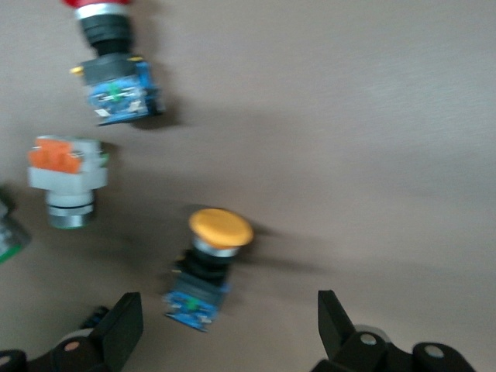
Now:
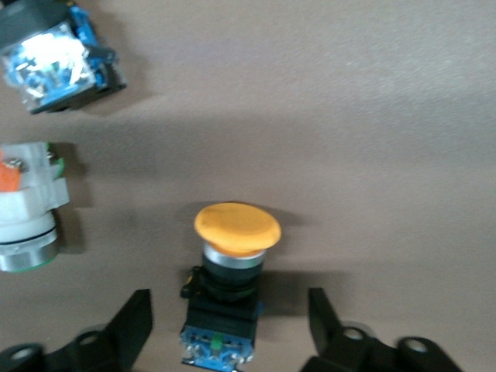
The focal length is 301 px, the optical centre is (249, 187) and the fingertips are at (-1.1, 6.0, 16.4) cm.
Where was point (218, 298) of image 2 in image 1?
[198, 274]
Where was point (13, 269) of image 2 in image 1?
[58, 226]
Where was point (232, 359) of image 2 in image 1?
[202, 319]
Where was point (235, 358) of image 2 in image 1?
[204, 318]
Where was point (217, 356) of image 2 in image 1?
[191, 315]
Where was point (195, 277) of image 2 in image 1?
[184, 256]
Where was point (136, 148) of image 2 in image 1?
[161, 157]
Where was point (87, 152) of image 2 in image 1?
[126, 153]
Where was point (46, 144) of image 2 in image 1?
[100, 143]
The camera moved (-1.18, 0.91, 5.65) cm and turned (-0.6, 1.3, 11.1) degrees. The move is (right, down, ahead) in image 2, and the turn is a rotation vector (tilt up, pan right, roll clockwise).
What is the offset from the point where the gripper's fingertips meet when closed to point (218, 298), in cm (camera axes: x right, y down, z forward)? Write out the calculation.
Match in image 1: (198, 274)
Lens distortion: small, but the parallax is too slight for a reliable depth
Depth ≈ 14.0 cm
Right of the camera = (x - centre x) · depth / focal length = (218 - 249) · 14.0 / 301 = -1.4 cm
Down from the camera = (y - centre y) · depth / focal length = (298 - 187) · 14.0 / 301 = 5.2 cm
Offset = (right, down, depth) - fingertips = (-1.4, 5.2, 14.0) - (-1.1, 6.0, 16.4) = (-0.3, -0.8, -2.4) cm
Would the fingertips close on that exact spot? maybe
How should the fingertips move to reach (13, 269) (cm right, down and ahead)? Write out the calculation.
Match in image 1: (58, 226)
Lens distortion: small
With the camera's turn undone = (58, 226) rotated by (0.6, -1.3, -11.1) degrees = (60, 260)
Disparity in x = 60 - 13 = 47 px
Pixels from centre = 60 - 249 = -189 px
Depth = (focal length · move right - pixels from centre · move ahead) / disparity = (301 · (-1.18) - (-189) · 5.65) / 47 = (-355.18 - (-1067.85)) / 47 = 712.67 / 47 = 15.2 cm
Right of the camera ≈ -12.1 cm
Down from the camera ≈ 4.2 cm
Offset = (right, down, depth) - fingertips = (-12.1, 4.2, 15.2) - (-1.1, 6.0, 16.4) = (-11.0, -1.8, -1.2) cm
Would the fingertips close on that exact spot? no
